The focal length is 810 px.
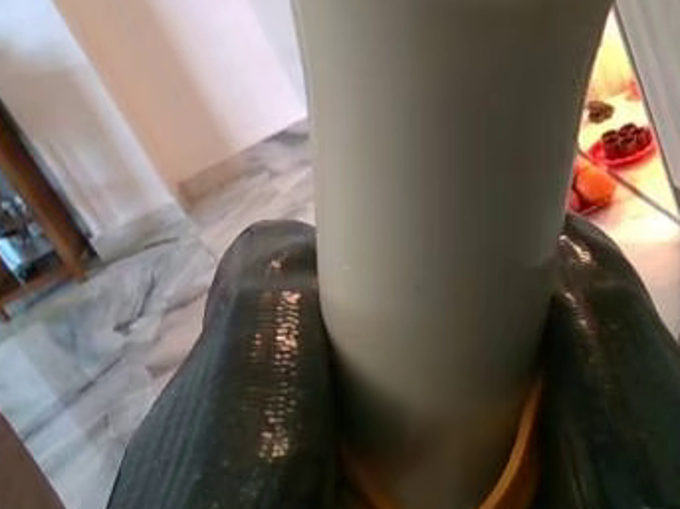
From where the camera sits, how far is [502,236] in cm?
6.2

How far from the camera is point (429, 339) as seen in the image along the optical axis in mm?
65

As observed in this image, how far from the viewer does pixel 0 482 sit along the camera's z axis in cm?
98.1

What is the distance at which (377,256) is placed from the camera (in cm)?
6.3

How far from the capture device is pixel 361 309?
66 mm

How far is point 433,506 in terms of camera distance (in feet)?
0.24

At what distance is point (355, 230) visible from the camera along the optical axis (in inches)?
2.51

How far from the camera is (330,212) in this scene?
0.219 feet

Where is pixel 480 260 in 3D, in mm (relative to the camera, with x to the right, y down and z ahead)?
(11, 0, 62)

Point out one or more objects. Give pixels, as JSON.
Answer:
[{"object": "cream brush handle", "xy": [460, 127]}]

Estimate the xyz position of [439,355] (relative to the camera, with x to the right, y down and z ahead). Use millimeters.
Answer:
(8, 8, 66)
